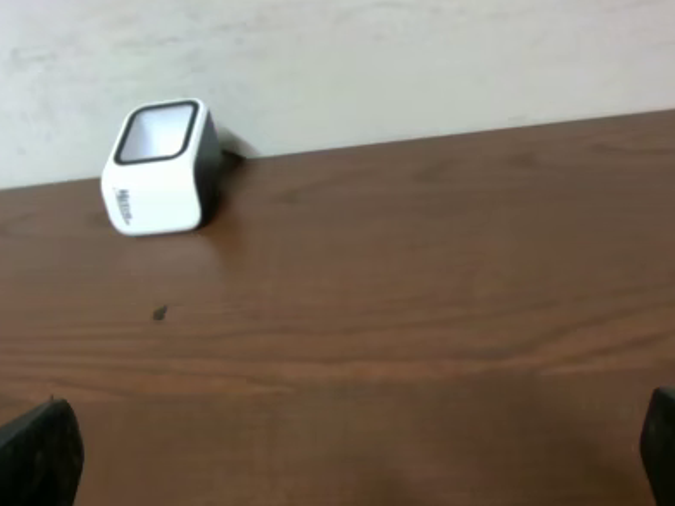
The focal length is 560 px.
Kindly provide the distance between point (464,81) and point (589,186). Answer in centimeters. 17.8 cm
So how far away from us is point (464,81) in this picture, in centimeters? 56.3 cm
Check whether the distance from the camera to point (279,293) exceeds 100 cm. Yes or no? No
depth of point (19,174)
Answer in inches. 26.5 in
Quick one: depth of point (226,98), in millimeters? 597 mm
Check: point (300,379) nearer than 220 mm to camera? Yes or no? No
